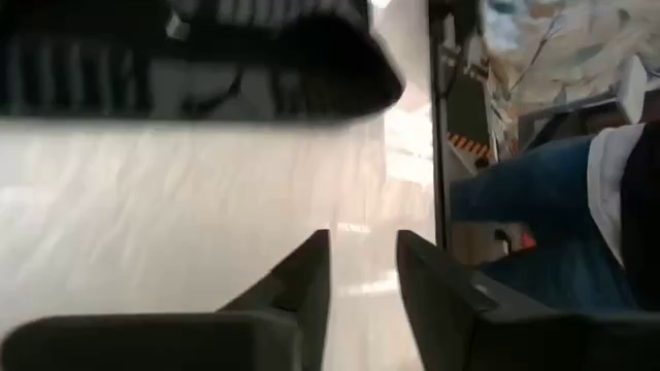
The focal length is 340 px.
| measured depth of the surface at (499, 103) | 199.0 cm |
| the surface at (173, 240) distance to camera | 14.0 cm |
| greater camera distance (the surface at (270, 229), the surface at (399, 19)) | the surface at (399, 19) |
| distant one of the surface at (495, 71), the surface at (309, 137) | the surface at (495, 71) |
